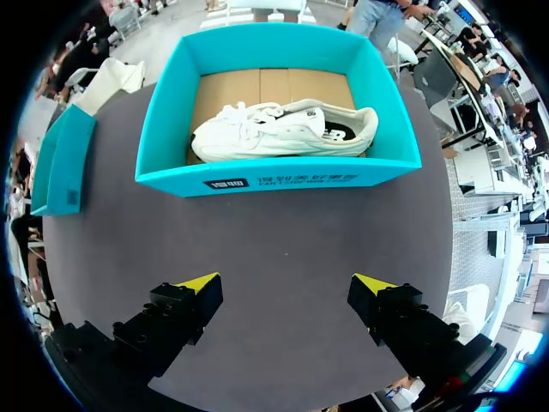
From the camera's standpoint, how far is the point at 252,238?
30.2 centimetres

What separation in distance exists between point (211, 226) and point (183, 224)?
58 millimetres

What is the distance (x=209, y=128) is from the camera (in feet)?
0.778

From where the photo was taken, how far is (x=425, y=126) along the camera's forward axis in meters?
0.372

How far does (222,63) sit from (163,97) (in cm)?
19.0

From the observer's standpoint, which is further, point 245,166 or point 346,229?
point 346,229

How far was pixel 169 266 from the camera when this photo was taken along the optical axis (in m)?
0.281

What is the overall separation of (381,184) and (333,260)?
7.18 inches

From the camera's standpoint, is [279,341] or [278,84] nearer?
[279,341]

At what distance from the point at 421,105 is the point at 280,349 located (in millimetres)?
769

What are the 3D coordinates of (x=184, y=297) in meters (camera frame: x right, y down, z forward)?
(-0.047, 0.040, 0.066)

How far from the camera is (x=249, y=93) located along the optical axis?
31.3 centimetres

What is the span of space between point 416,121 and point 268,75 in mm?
414

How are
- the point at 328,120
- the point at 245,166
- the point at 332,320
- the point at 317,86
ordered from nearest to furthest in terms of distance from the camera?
the point at 245,166 → the point at 328,120 → the point at 332,320 → the point at 317,86

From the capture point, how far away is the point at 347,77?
13.15 inches

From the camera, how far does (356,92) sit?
317 millimetres

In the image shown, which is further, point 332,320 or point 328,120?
point 332,320

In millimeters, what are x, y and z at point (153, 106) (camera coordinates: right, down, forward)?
(-180, -143, 163)

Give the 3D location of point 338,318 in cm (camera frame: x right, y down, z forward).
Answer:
(10.3, 21.4, 30.7)

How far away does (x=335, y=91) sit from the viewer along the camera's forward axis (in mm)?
335

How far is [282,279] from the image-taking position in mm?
302

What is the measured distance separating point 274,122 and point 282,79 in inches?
7.94

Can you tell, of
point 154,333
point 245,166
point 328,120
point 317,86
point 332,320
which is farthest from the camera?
point 317,86
